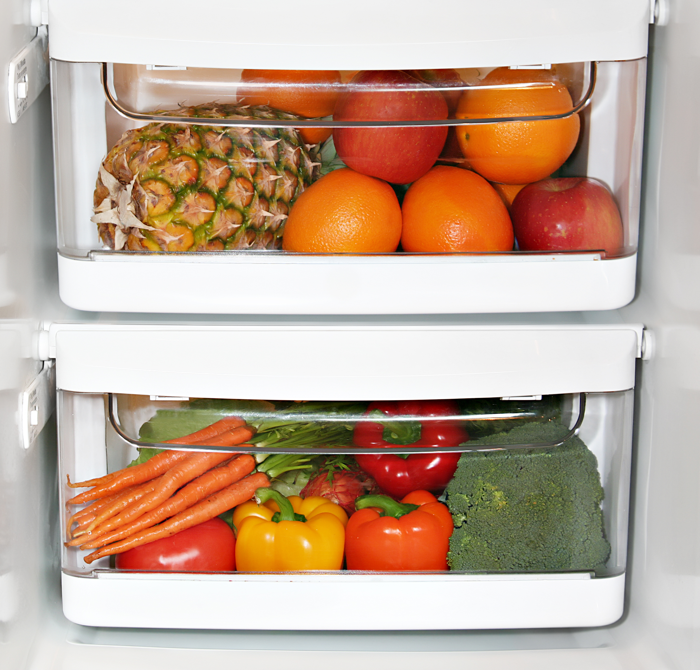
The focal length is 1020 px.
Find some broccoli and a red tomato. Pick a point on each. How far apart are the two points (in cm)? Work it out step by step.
Broccoli: pixel (527, 505), depth ≈ 72.9 cm
Red tomato: pixel (186, 550), depth ≈ 73.4 cm
Gap across the image ≈ 24.6 cm
Depth gap = 73.4 - 72.9 = 0.5 cm
Total distance = sqrt(gap across the image^2 + depth gap^2) = sqrt(24.6^2 + 0.5^2) = 24.6 cm
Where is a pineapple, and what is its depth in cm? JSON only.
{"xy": [202, 184], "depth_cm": 68.4}
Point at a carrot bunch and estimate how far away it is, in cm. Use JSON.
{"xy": [164, 492], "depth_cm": 72.8}
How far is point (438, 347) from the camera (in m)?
0.704
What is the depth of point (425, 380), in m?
0.704
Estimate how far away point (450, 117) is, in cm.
68.9
